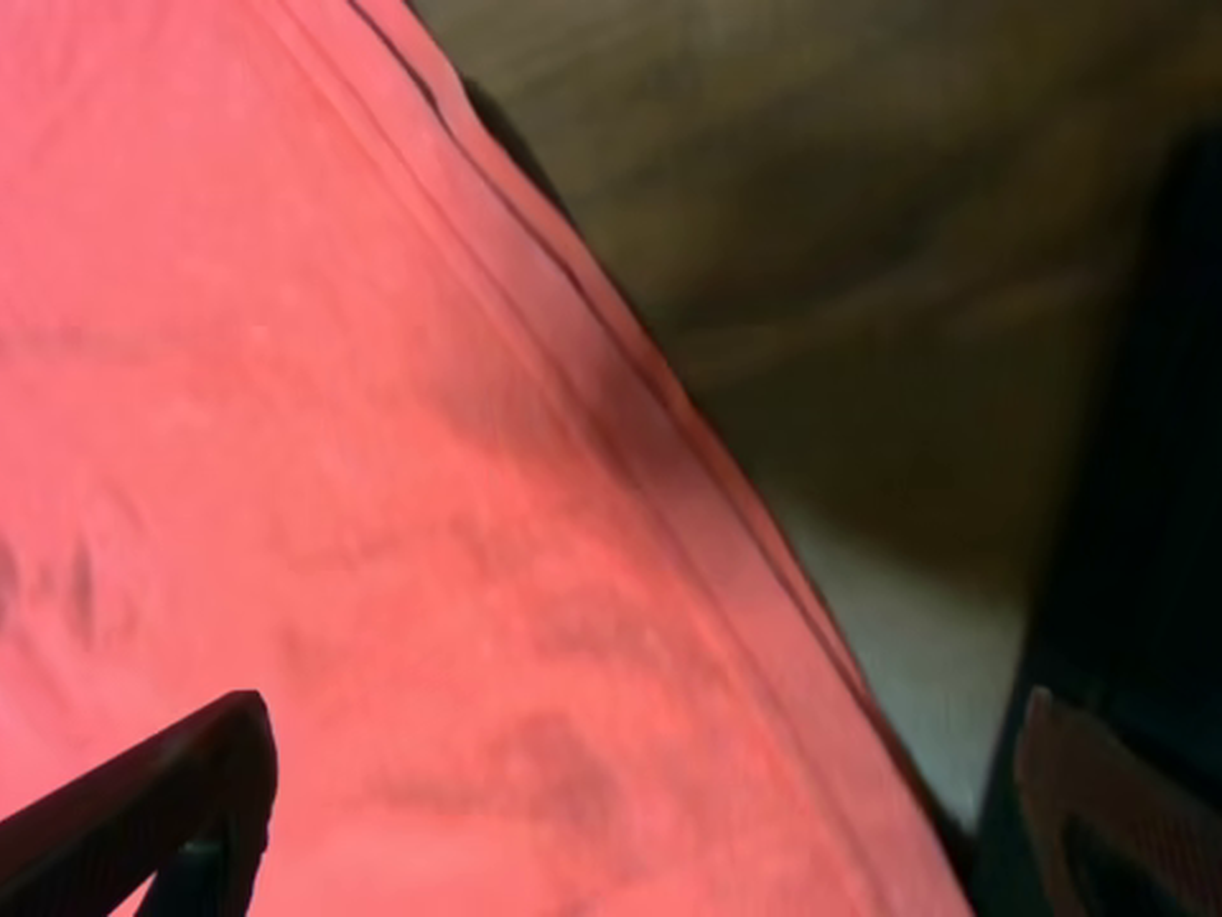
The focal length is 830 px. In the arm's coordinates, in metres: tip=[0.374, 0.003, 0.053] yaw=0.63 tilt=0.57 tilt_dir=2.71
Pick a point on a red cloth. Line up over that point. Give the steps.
Red cloth: at (212, 459)
Going straight down, the gripper lands at: (742, 661)
Gap right in the picture ~ -0.127 m
Gap up in the picture ~ 0.039 m
Picture right, in the arm's axes = (cos(yaw), sin(yaw)) = (cos(0.63), sin(0.63)) = (0.808, 0.589)
Picture up, in the arm's axes = (-sin(yaw), cos(yaw)) = (-0.589, 0.808)
Move = gap right * picture right + gap up * picture up = -0.127 * (0.808, 0.589) + 0.039 * (-0.589, 0.808) = (-0.126, -0.043) m
New position = tip + move = (0.374, 0.003) + (-0.126, -0.043) = (0.248, -0.040) m
Distance to move = sqrt((-0.126)**2 + (-0.043)**2) = 0.133 m
Already lined up (within 0.02 m)? 0.133 >= 0.02, so no
